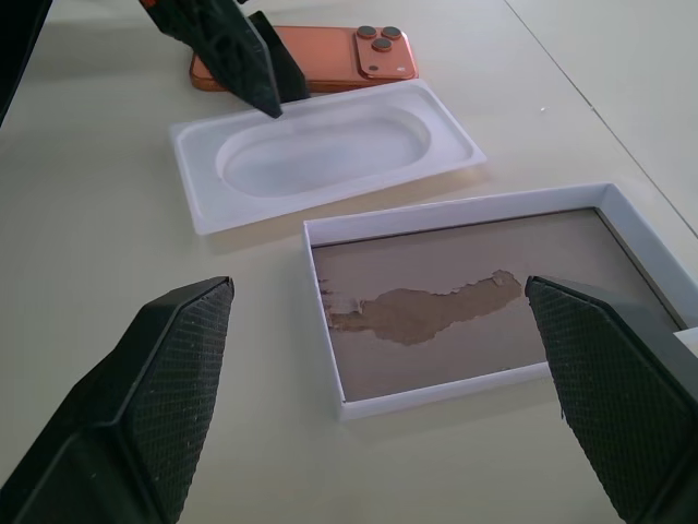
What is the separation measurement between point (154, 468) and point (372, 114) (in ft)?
0.888

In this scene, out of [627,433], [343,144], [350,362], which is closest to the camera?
[627,433]

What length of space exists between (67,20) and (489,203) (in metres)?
0.363

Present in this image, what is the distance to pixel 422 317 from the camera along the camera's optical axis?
0.203 meters

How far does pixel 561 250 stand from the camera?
234mm

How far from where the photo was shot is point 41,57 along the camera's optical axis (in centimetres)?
31.3

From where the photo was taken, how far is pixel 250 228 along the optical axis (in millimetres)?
228

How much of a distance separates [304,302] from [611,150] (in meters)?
0.239

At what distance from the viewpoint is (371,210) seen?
241 millimetres

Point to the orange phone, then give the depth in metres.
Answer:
(327, 69), 0.306 metres

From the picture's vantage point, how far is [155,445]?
0.062 meters

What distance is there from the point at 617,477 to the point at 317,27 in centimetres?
35.5

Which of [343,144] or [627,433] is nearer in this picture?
[627,433]

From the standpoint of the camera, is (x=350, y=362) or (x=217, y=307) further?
(x=350, y=362)

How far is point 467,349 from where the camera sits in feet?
0.634

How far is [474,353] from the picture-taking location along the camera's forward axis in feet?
0.632

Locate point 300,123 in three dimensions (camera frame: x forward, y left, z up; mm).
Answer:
(283, 28, 90)

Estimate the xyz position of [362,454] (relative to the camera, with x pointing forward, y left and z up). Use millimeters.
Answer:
(163, -7, -73)
